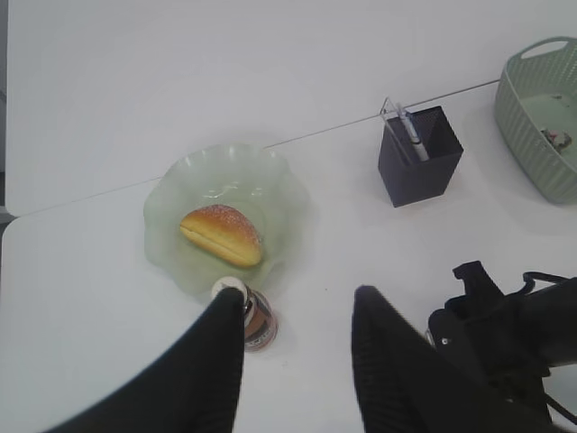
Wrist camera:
Say the depth of the black pen holder at column 423, row 166. 52.3 cm.
distance from camera to the coffee bottle at column 259, row 326? 46.2 cm.
Measure the straight-line distance from the coffee bottle at column 259, row 326 to the bread at column 221, row 234. 13.4 cm.
